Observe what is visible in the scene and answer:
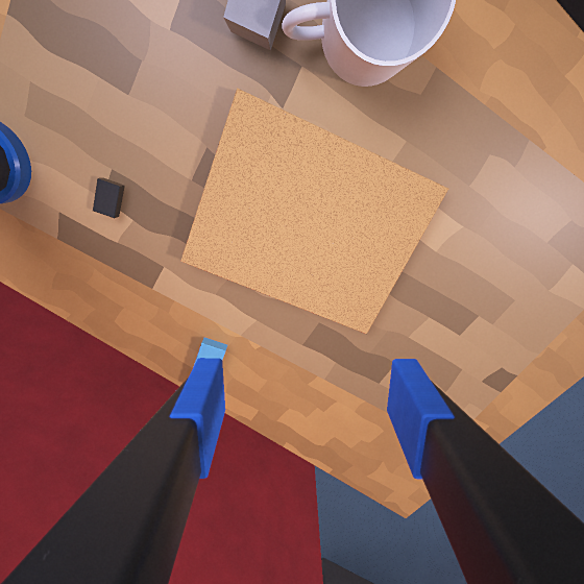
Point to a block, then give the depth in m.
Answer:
(107, 197), 0.385 m

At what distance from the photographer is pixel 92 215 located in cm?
40.5

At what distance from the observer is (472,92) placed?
36.0cm

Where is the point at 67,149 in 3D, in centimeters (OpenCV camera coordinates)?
(-23.8, -15.1, 38.0)

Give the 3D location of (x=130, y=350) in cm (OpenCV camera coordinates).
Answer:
(-21.1, 7.7, 46.9)

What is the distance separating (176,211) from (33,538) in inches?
17.68

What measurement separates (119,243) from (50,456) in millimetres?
364

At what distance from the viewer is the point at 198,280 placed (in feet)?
1.421

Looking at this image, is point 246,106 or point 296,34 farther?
point 246,106

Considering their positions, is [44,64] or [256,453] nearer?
[44,64]

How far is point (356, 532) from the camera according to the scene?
1.976 m

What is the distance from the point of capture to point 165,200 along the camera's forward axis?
399 millimetres

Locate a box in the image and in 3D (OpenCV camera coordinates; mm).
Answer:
(308, 215), at (17, -82, 381)

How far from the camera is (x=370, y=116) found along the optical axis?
368 mm

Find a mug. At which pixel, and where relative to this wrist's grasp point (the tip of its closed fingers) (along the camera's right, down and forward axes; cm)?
(371,33), offset (7.1, -27.5, 22.3)

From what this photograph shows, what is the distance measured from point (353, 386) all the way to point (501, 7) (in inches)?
17.28

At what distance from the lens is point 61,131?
0.373 meters

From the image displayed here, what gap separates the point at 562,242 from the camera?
416 mm

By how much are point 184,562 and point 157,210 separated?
1.703 feet

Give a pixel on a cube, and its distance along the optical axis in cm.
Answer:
(254,20), 30.5 cm

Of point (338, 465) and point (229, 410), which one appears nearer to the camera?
point (229, 410)
